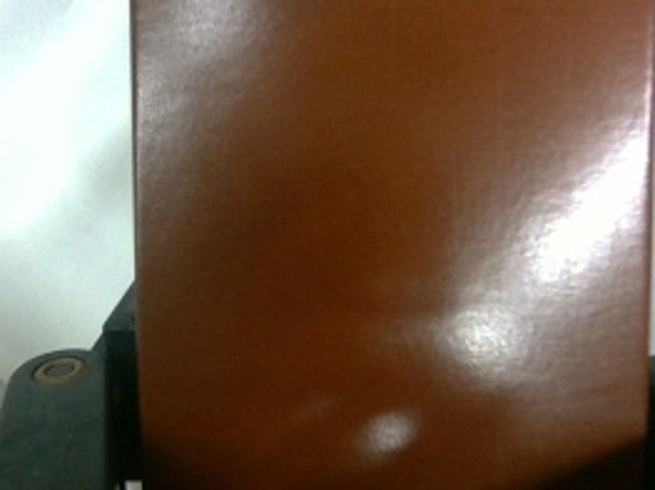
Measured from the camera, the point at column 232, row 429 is 7 centimeters away.
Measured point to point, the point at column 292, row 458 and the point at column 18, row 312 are 15 centimeters apart.
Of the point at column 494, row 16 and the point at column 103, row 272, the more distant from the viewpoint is the point at column 103, row 272.
